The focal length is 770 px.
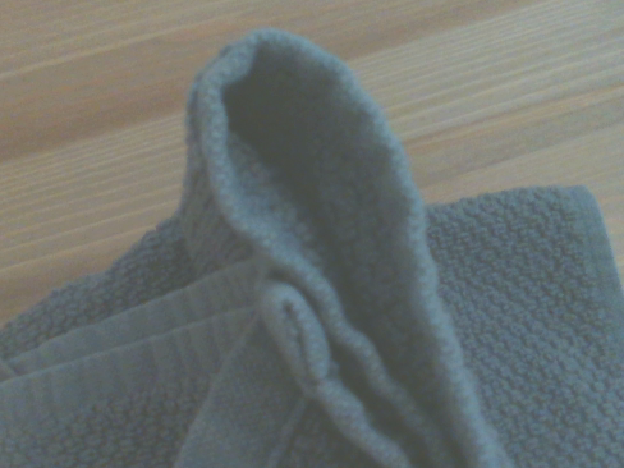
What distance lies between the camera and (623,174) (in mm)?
282

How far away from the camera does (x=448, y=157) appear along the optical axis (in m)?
0.284

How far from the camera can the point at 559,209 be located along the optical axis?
0.244m

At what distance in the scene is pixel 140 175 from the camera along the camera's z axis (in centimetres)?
28.1

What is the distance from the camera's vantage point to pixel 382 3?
0.307m

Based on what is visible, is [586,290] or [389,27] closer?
[586,290]

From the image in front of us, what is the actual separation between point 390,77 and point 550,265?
0.326ft

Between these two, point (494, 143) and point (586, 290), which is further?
point (494, 143)

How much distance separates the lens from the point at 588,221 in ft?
0.794

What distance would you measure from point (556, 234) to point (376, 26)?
0.114 metres

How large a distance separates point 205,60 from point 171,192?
0.056m

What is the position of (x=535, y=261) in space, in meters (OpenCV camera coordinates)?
(0.068, 0.008, 0.238)

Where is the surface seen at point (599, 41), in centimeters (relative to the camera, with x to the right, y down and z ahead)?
(10.9, -7.3, 30.1)

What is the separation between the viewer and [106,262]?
10.63 inches

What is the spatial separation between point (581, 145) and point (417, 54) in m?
0.069

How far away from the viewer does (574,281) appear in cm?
23.5

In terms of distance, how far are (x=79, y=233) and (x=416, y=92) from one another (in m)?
0.134

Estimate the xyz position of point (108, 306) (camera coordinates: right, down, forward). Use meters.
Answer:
(-0.060, 0.021, 0.228)

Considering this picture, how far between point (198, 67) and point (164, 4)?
0.032m

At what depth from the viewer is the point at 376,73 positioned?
296 mm

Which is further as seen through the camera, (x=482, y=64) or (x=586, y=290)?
(x=482, y=64)
